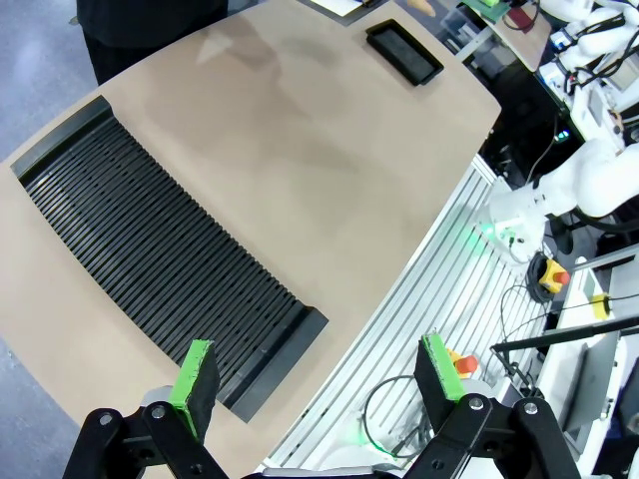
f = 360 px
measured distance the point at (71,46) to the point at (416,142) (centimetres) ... 185.4
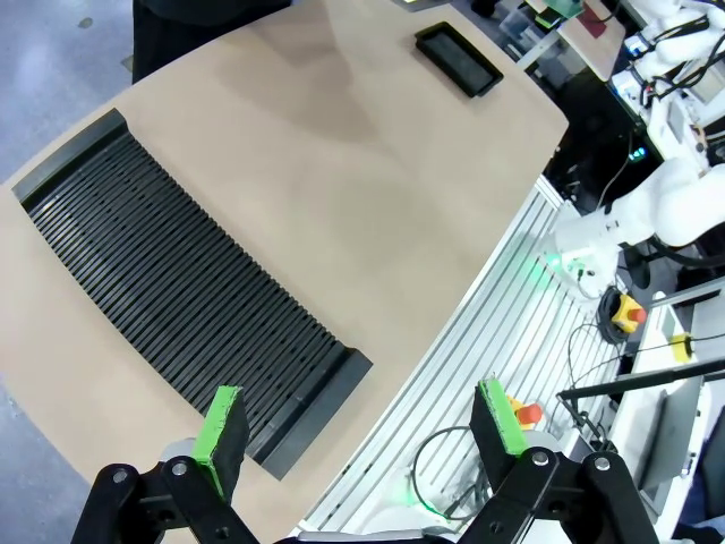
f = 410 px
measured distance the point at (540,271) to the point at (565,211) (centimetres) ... 23.1
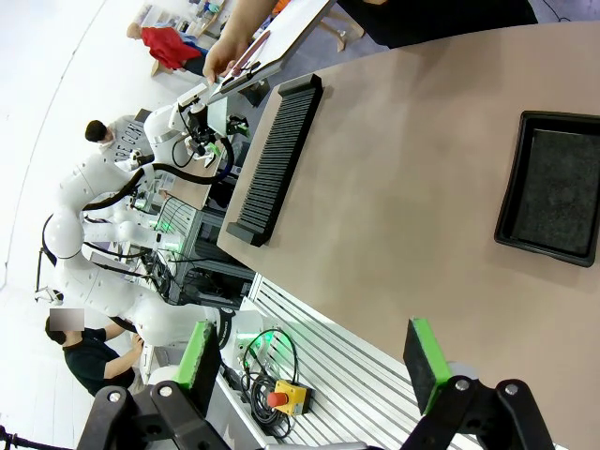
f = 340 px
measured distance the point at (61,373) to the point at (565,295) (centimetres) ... 453.7
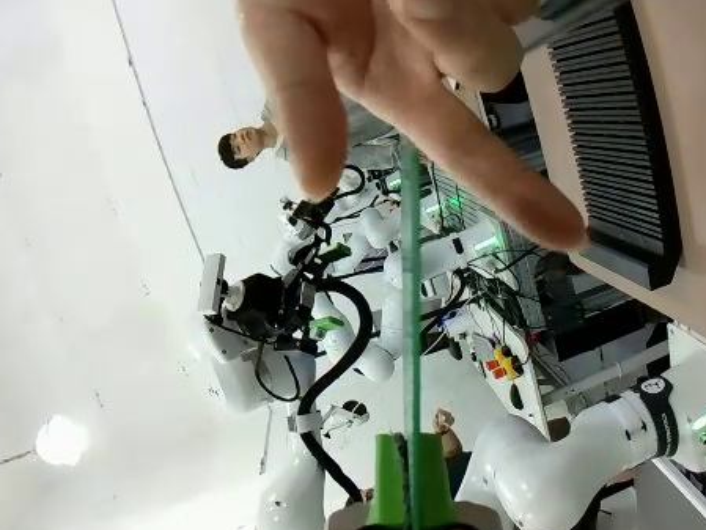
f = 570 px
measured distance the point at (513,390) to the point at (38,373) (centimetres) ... 465.7
